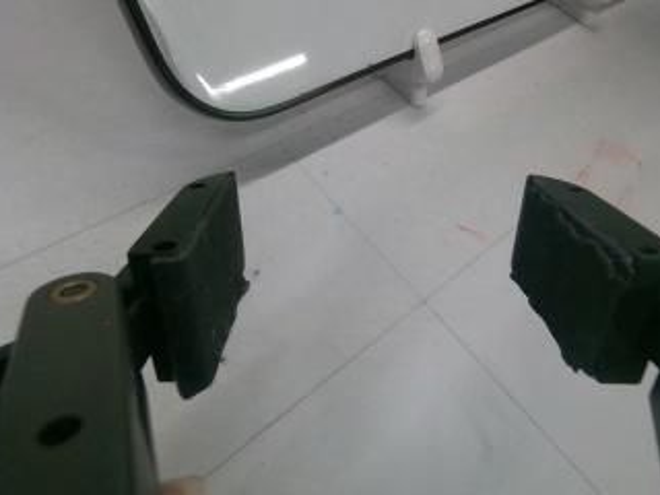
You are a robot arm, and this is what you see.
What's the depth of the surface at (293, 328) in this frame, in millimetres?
154 mm.

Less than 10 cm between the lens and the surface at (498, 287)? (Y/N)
N.

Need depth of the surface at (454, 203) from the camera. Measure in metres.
0.196 m.

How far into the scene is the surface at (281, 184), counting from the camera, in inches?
7.4 in.

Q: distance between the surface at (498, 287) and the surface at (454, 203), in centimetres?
4.3 cm.

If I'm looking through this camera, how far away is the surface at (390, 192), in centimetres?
19.4 cm.

